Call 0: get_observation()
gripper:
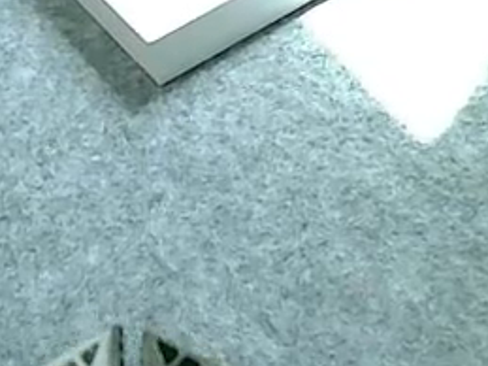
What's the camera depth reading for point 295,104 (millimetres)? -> 299 mm.
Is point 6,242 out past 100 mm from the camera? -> Yes.
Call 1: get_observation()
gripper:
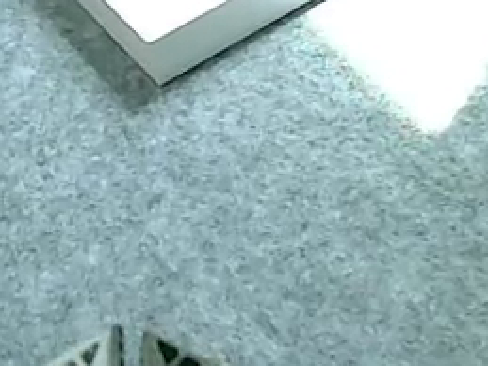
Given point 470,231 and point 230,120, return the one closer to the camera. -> Point 470,231.
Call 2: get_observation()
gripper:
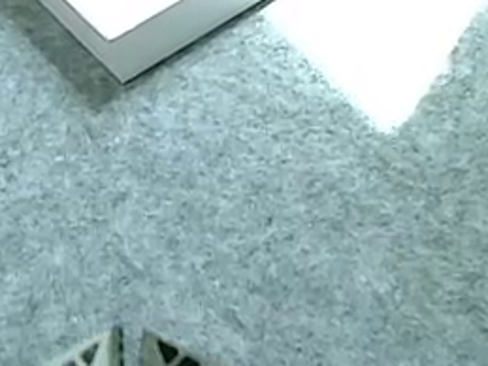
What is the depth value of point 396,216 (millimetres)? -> 261 mm.
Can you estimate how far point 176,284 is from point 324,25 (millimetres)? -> 119 mm.
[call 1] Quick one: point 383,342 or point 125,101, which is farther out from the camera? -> Point 125,101.
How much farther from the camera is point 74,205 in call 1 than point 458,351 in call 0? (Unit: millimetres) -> 48 mm.
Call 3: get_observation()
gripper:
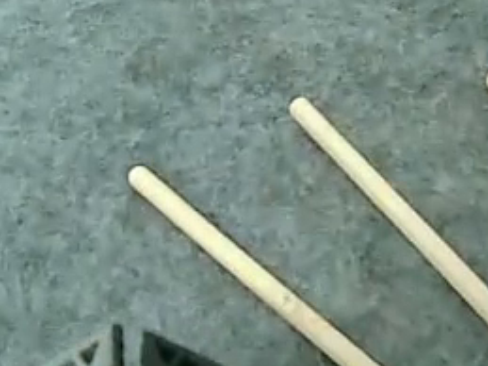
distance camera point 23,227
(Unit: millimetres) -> 204 mm.
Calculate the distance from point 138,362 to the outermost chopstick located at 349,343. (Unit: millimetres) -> 47 mm.
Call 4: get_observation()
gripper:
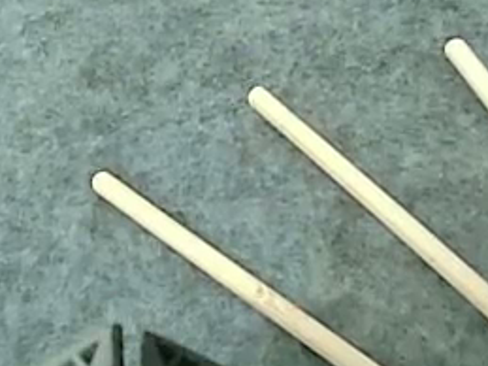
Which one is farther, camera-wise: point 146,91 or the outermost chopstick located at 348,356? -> Point 146,91.
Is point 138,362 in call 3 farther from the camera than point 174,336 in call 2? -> No.
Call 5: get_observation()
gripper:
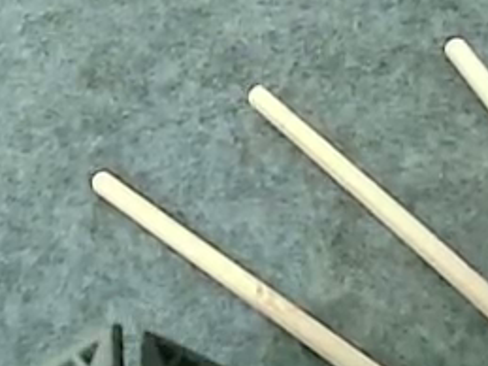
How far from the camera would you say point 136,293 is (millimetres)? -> 193 mm.
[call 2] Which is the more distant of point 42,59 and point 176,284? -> Point 42,59.
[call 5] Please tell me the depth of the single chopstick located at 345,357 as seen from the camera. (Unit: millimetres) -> 179 mm.
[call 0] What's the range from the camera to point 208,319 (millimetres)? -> 249 mm.
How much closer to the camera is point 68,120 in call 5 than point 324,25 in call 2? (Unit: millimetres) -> 99 mm.
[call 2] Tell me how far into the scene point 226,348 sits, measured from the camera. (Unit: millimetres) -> 239 mm.
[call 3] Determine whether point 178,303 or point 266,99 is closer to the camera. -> Point 178,303.
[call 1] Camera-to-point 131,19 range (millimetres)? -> 305 mm.
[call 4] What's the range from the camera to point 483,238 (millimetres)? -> 195 mm.
